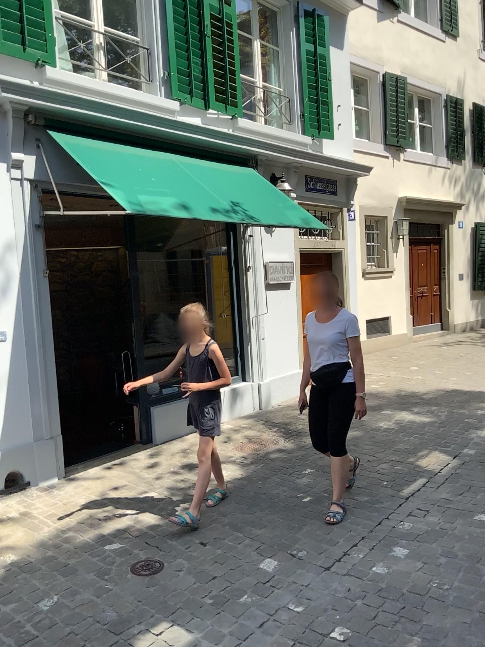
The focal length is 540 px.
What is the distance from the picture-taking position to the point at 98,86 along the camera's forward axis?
480cm

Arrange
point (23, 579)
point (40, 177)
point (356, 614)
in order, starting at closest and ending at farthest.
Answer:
point (356, 614) < point (23, 579) < point (40, 177)

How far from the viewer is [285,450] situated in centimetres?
489

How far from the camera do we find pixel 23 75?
13.5 ft

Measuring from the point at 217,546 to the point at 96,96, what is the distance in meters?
3.75

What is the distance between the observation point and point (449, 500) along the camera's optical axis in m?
3.67

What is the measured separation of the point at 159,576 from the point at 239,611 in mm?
551

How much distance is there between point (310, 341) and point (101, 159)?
2404 millimetres

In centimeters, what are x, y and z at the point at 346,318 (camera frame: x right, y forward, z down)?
(69, 362, -2)

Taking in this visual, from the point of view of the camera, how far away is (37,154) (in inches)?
170

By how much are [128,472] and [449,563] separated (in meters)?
2.74

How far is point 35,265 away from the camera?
4305 millimetres

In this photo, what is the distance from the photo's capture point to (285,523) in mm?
3502

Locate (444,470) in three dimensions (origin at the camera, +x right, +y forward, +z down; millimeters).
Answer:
(1586, 4246, 1170)

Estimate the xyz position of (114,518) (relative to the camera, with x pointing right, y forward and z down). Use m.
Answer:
(-0.89, 3.70, 1.35)

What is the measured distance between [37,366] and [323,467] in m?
2.46

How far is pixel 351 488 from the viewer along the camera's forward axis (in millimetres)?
3971

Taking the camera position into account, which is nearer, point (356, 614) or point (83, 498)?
point (356, 614)

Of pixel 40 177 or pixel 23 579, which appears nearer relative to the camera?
pixel 23 579

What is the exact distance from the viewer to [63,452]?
458 centimetres

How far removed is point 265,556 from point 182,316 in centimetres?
157

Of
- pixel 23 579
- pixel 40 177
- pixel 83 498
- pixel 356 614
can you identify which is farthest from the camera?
pixel 40 177
